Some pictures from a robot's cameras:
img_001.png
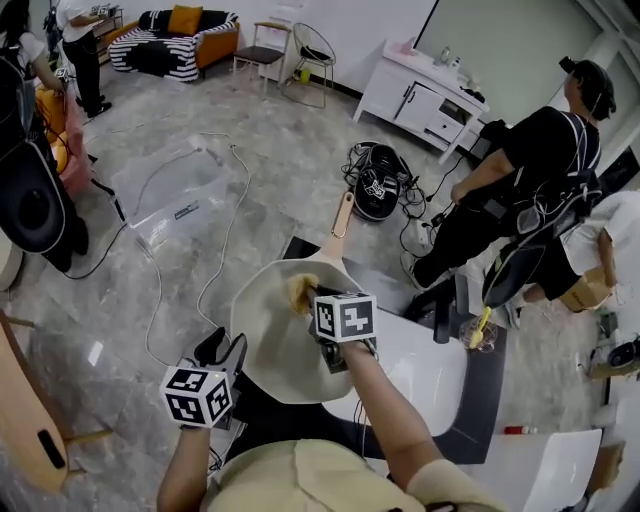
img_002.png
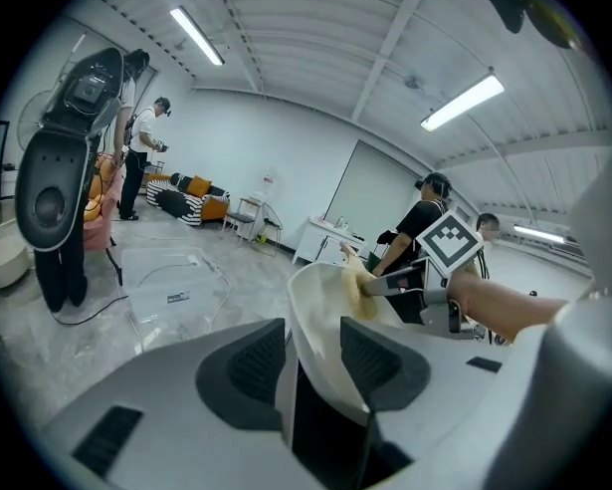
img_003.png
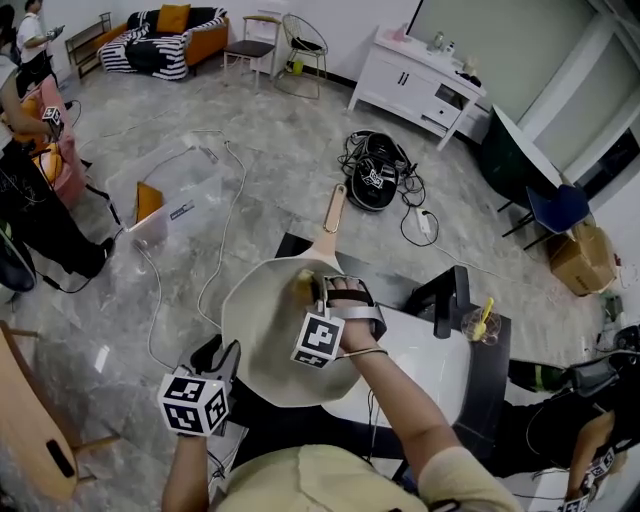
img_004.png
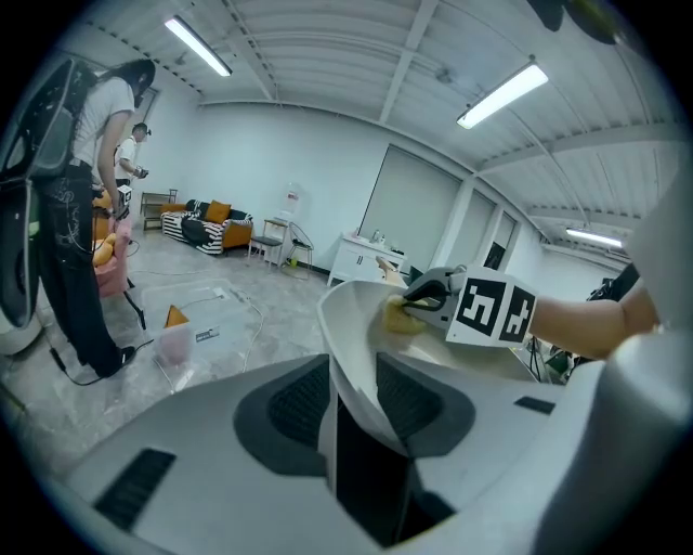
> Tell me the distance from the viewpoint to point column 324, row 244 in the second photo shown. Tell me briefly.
Close to 2.33 m.
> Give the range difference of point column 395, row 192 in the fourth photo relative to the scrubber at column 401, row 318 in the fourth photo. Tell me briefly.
About 2.27 m further away.
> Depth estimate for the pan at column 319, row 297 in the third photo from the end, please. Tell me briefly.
Somewhere near 0.27 m.
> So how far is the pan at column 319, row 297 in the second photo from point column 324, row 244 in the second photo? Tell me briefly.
approx 2.08 m
